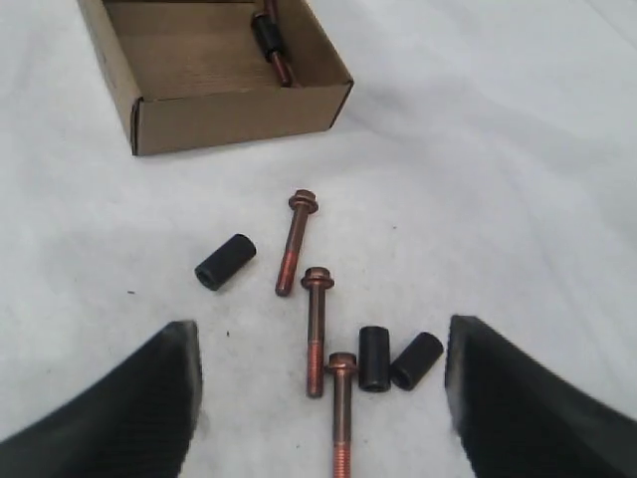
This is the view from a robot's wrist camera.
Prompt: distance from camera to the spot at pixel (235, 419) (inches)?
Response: 9.7 inches.

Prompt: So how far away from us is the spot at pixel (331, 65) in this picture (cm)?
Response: 34.7 centimeters.

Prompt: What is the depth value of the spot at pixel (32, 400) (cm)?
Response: 22.3 centimeters.

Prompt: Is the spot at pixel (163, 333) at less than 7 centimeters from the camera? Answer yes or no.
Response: No.

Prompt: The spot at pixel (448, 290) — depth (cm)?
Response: 33.4 centimeters.

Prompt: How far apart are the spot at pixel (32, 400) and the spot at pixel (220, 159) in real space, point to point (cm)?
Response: 17.2 centimeters.

